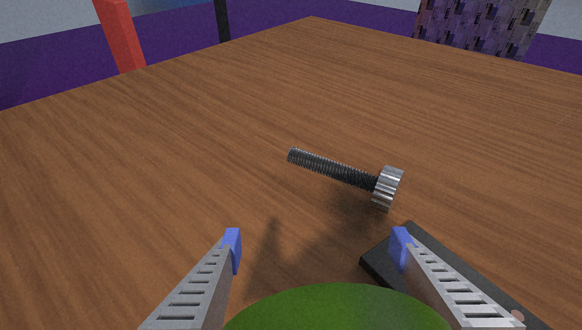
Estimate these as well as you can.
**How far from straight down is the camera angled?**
50 degrees

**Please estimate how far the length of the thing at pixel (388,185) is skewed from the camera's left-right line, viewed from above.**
30 degrees

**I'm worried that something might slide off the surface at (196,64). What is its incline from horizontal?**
0 degrees

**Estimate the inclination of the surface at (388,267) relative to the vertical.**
90 degrees

